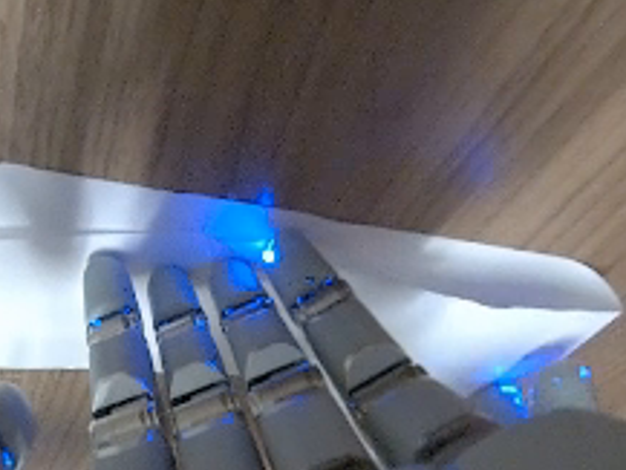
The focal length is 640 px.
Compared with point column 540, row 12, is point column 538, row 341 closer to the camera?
nope
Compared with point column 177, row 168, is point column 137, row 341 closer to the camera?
yep
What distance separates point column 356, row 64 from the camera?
136 mm
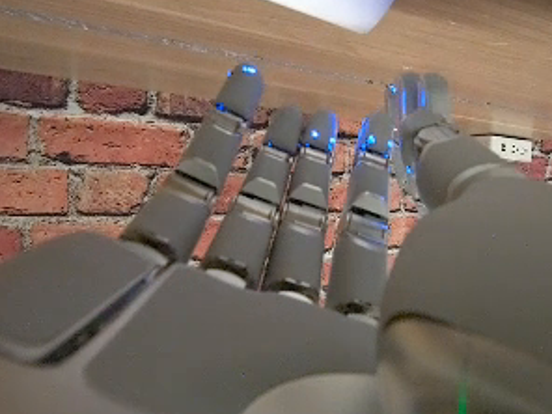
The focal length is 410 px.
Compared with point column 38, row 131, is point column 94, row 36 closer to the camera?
yep
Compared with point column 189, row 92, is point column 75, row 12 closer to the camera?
yep
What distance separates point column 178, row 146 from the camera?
689 mm
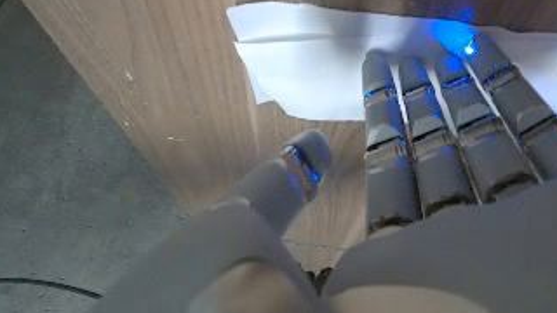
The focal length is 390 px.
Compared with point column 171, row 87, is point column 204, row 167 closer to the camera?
nope
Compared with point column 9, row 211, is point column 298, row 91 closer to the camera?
yep
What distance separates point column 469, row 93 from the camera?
113 mm
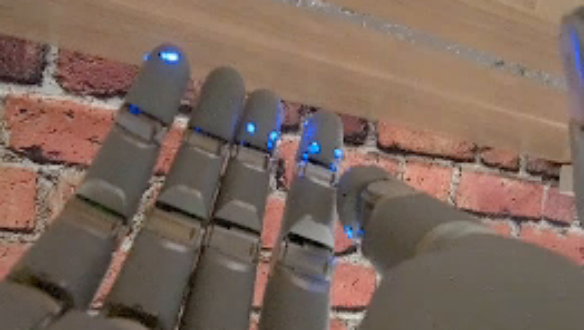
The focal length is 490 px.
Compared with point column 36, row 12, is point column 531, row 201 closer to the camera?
nope
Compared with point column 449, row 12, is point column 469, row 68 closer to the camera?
nope
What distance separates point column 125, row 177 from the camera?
110 mm
